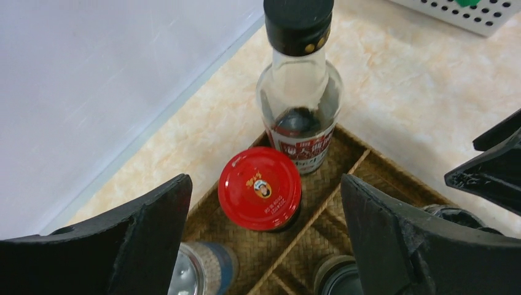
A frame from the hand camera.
Prompt: How far should the jaws open to grab the red lid at pixel x=259, y=180?
a) 65 millimeters
b) 44 millimeters
Response: a) 65 millimeters

Prompt: Report the depth value at the tray at pixel x=281, y=256.
a) 259 millimeters
b) 144 millimeters
Response: a) 259 millimeters

Prompt: What's the straight distance from the red lid at pixel x=259, y=180 over to the tray at pixel x=281, y=256?
a) 60 millimeters
b) 98 millimeters
c) 37 millimeters
Response: b) 98 millimeters

